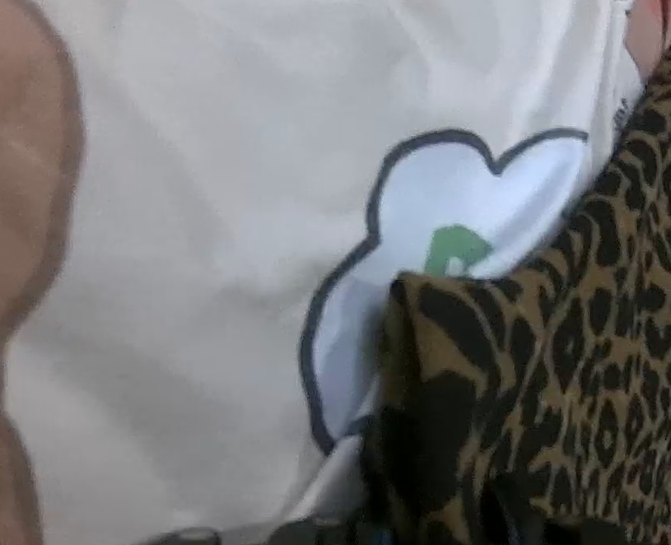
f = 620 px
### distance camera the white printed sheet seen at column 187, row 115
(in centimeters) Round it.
10

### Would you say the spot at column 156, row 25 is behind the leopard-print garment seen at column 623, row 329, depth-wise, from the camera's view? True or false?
false

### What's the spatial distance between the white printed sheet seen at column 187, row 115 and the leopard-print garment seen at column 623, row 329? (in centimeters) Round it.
20

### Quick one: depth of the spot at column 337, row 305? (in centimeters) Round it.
13

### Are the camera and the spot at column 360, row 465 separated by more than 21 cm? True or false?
false

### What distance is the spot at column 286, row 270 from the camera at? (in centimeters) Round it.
12

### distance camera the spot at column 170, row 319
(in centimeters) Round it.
10

